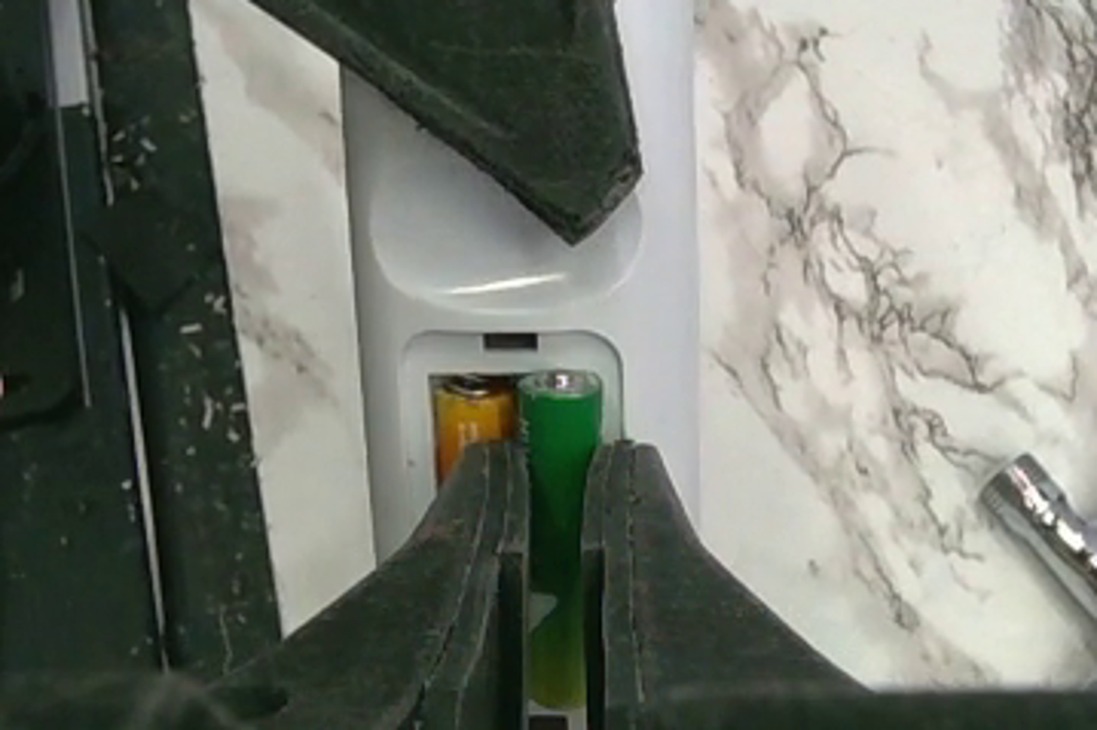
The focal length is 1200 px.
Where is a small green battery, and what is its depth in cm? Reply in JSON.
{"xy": [560, 401], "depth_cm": 13.9}
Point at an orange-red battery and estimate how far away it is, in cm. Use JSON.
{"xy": [472, 407], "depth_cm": 14.4}
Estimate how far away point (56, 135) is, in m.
0.381
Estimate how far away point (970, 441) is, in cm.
37.2
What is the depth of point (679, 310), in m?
0.149
